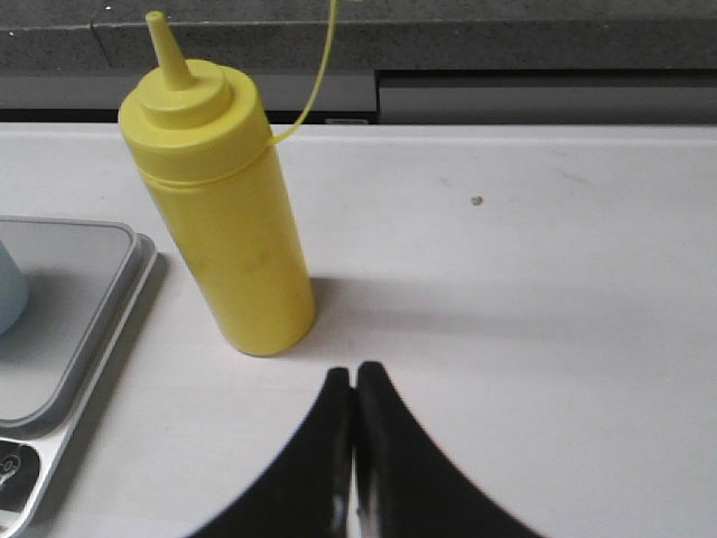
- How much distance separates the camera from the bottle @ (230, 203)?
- approximately 24.3 centimeters
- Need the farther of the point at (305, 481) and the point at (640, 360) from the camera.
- the point at (640, 360)
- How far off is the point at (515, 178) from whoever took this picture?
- approximately 42.7 centimeters
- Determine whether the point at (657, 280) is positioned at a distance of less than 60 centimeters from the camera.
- yes
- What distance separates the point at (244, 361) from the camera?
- approximately 33.9 centimeters
